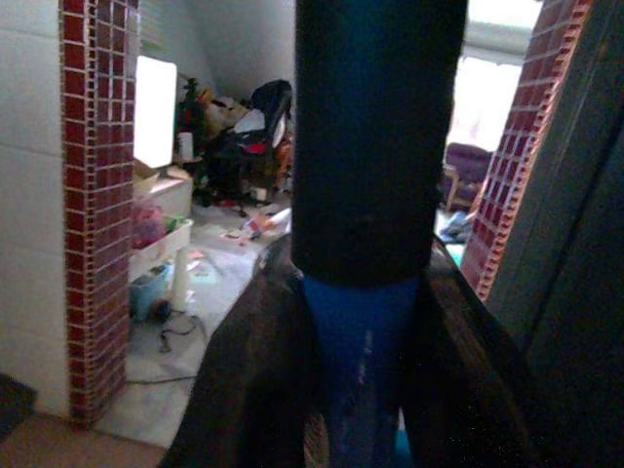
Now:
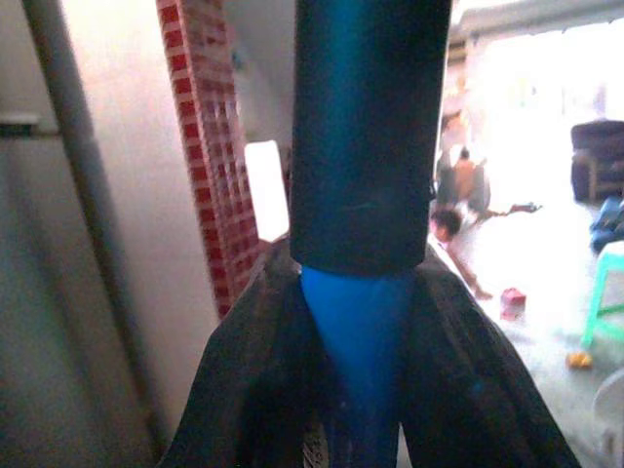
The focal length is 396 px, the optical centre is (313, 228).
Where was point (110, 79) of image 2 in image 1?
out of view
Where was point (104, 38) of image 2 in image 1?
out of view
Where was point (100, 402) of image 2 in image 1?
out of view
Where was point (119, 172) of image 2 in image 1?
out of view
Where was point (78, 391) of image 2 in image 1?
out of view
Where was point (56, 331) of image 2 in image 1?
out of view
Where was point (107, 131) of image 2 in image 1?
out of view
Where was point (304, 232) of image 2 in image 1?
on the gripper
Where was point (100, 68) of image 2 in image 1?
out of view
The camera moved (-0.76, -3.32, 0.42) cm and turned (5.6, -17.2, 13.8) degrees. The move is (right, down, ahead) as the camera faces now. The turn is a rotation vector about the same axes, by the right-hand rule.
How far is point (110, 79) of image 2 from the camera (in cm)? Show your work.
In image 1: out of view, so can't triangulate
Depth: about 95.4 cm
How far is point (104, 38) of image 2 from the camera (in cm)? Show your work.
In image 1: out of view, so can't triangulate
Depth: about 92.7 cm
